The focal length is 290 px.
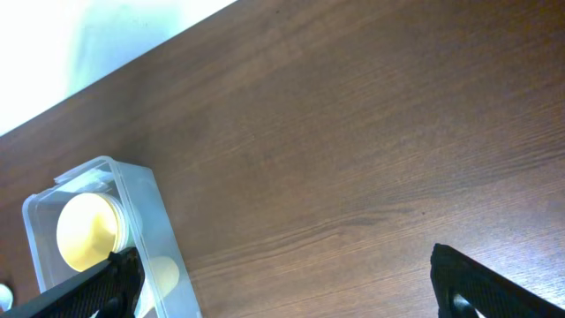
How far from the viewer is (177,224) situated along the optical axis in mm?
478

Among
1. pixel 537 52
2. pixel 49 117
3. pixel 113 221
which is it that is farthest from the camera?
pixel 49 117

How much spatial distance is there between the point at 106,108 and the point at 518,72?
0.665 metres

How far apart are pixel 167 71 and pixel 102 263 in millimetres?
498

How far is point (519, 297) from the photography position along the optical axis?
62 mm

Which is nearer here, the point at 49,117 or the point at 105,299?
the point at 105,299

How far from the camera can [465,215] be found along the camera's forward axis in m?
0.367

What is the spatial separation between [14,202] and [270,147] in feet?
1.841

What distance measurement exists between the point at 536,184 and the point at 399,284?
21.0cm

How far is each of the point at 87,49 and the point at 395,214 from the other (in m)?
0.559

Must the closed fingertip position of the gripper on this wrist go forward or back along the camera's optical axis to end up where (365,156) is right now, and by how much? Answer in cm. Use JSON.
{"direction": "forward", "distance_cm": 31.3}

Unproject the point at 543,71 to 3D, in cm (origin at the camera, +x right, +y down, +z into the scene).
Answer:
(33.4, -10.9, 36.0)

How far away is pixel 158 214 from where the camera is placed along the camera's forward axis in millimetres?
463

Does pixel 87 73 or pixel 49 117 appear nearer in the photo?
pixel 87 73

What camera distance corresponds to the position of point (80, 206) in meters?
0.447

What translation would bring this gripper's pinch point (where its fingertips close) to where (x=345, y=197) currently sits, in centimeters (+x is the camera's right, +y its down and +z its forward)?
(9.4, 2.2, 31.5)

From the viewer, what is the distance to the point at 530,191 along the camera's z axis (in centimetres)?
35.1

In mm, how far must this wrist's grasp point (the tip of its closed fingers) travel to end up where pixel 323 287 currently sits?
350

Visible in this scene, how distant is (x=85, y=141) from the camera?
1.806 feet

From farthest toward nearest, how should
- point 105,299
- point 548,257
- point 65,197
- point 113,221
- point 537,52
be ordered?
point 65,197
point 113,221
point 537,52
point 548,257
point 105,299

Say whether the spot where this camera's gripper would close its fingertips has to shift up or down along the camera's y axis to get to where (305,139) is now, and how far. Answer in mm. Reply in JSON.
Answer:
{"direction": "up", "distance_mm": 63}

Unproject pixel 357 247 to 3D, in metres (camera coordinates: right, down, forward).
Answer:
(0.109, 0.125, 0.398)

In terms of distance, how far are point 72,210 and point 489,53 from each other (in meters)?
0.653

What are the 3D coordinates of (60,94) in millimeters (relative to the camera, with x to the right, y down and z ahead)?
(-435, -126, 562)

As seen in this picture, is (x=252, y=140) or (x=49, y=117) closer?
(x=252, y=140)

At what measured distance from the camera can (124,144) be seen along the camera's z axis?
20.65 inches

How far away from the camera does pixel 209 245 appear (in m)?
0.459
